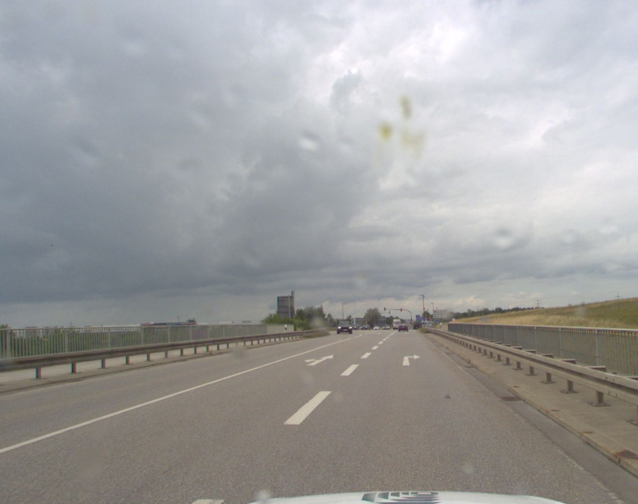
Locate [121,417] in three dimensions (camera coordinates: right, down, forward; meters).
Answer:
(-3.15, 2.69, 7.96)

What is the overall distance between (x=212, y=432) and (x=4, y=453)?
91.6 inches

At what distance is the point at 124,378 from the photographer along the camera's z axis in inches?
562

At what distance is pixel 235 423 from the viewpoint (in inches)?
281

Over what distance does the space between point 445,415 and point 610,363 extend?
3.76m

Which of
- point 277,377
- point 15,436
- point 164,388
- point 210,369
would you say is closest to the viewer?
point 15,436

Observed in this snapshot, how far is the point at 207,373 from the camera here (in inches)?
588

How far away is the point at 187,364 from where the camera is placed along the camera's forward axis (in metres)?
18.5

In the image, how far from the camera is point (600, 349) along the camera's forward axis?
338 inches

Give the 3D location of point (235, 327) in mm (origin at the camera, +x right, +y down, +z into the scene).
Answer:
(-5842, 5468, 34860)

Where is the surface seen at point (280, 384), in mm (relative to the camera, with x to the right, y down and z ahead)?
(-898, 3244, 11573)

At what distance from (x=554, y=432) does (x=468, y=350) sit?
1560 centimetres

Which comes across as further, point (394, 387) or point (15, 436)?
point (394, 387)

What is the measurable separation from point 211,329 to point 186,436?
2522 cm

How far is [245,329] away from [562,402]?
3187cm

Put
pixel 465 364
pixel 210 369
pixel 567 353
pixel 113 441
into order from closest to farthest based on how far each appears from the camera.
pixel 113 441
pixel 567 353
pixel 465 364
pixel 210 369

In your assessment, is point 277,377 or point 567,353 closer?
point 567,353

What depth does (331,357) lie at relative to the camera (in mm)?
20224

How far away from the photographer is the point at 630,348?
7330 millimetres

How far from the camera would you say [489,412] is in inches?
279

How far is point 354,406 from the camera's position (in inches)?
317

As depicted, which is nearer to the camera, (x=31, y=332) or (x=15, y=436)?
(x=15, y=436)

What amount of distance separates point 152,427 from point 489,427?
494 centimetres
